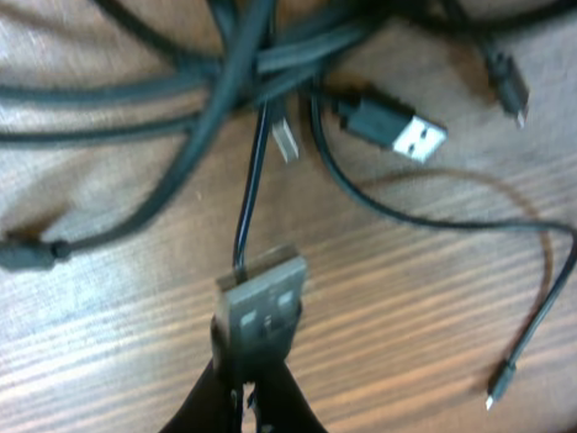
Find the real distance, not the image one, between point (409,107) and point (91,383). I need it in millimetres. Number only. 162
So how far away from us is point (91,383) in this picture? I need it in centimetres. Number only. 16.0
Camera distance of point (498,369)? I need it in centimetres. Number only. 22.0
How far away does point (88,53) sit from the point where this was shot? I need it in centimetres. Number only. 10.1
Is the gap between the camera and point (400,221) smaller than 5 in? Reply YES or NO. NO
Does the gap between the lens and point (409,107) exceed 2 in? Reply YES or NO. YES
